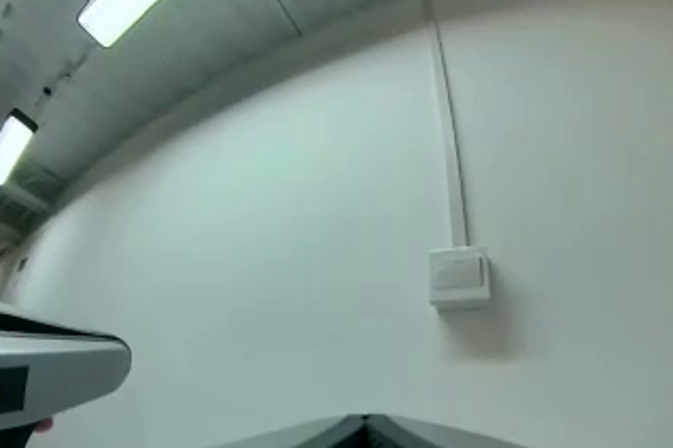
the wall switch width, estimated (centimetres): 8
